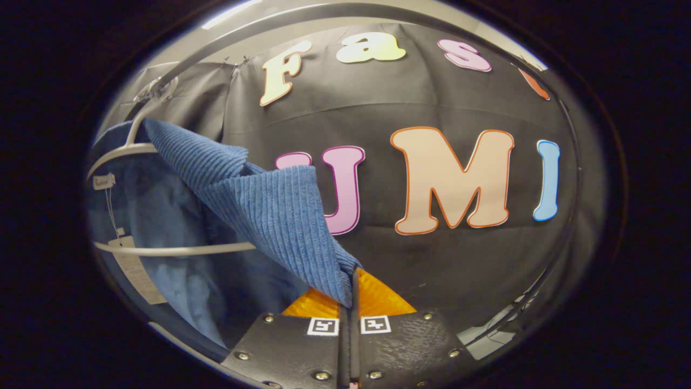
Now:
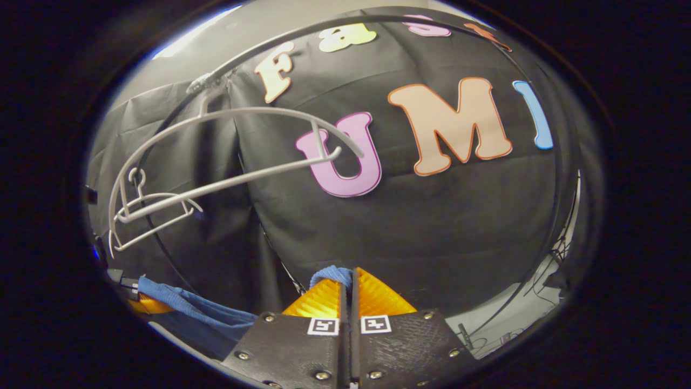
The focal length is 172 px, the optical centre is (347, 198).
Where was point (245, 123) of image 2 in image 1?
[234, 121]
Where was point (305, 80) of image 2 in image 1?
[306, 90]
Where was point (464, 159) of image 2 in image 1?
[453, 224]
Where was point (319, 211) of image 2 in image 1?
hidden
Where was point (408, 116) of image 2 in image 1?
[407, 165]
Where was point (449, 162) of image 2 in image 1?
[435, 226]
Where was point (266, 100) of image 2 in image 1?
[261, 103]
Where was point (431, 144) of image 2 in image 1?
[422, 203]
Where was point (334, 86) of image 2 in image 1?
[336, 106]
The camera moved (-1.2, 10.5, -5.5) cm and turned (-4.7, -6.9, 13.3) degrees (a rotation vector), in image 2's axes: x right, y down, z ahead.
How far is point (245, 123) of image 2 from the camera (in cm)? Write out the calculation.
Match in image 1: (234, 121)
Lens distortion: too large to triangulate
Depth by eye ≈ 64.2 cm
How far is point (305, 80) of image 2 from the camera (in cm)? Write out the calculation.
Match in image 1: (306, 90)
Lens distortion: too large to triangulate
Depth by eye ≈ 49.0 cm
